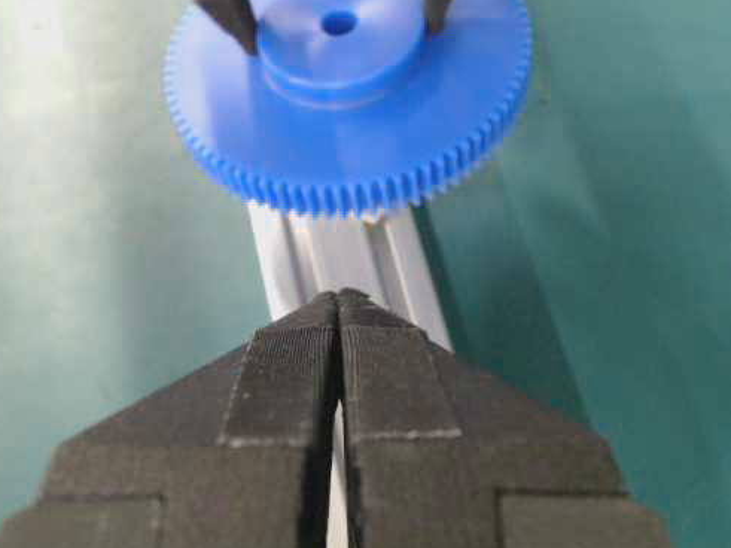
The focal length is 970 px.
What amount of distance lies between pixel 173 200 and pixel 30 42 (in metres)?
0.12

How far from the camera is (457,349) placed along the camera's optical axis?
35.9cm

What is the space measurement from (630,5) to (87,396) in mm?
288

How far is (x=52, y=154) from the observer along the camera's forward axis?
1.353 feet

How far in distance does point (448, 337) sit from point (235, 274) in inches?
3.54

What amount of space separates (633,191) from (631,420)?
97mm

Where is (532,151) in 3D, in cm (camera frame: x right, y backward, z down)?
(6.9, -40.1, -5.1)

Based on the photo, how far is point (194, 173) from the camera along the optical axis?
0.40 metres

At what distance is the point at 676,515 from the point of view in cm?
32.8

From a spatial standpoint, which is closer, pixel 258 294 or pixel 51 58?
pixel 258 294

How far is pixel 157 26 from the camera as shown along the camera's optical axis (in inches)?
17.45

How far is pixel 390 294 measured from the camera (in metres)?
0.36

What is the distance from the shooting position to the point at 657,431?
0.34 m

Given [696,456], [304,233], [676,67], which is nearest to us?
[696,456]

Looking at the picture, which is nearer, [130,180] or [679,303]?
[679,303]

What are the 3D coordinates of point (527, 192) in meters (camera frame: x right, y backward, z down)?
(0.065, -0.392, -0.033)

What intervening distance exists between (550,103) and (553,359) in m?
0.12

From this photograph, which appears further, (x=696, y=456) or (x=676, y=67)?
(x=676, y=67)

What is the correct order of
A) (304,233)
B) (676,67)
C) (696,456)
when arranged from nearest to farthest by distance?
(696,456) → (304,233) → (676,67)

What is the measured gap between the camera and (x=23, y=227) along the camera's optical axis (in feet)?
1.30

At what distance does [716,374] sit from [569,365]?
0.173 ft

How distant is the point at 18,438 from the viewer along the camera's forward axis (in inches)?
13.89

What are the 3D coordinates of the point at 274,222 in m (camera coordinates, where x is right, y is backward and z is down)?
(-0.035, -0.372, -0.020)
